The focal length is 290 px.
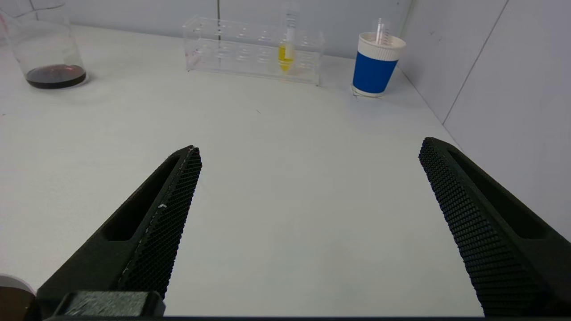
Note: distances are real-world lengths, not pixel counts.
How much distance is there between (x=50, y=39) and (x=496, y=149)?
0.583 meters

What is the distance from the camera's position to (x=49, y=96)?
39.5 centimetres

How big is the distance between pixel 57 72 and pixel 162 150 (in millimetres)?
218

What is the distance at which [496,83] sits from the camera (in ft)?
1.164

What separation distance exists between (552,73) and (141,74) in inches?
21.31

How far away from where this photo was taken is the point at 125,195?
0.899 feet

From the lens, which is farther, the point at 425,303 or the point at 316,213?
the point at 316,213

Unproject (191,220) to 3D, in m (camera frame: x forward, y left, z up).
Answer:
(0.263, 0.087, -0.051)

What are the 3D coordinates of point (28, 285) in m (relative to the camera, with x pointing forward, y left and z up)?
(0.201, 0.181, -0.084)

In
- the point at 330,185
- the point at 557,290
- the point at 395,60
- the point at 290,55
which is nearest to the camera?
the point at 557,290

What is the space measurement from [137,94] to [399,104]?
16.56 inches

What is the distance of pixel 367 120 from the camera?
0.446m

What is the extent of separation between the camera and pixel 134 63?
1.659 ft

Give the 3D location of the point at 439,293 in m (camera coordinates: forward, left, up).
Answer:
(0.234, -0.123, -0.105)

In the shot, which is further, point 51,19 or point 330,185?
point 51,19

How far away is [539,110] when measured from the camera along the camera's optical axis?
29.3 centimetres

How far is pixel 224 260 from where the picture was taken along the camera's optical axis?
23.5 centimetres

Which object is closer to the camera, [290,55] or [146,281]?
[146,281]

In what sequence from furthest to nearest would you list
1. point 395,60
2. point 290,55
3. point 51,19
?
point 290,55 → point 395,60 → point 51,19

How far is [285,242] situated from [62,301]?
20.3cm

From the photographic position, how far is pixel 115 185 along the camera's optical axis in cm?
28.4

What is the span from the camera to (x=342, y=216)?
28.7 centimetres

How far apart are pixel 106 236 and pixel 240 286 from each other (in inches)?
6.21
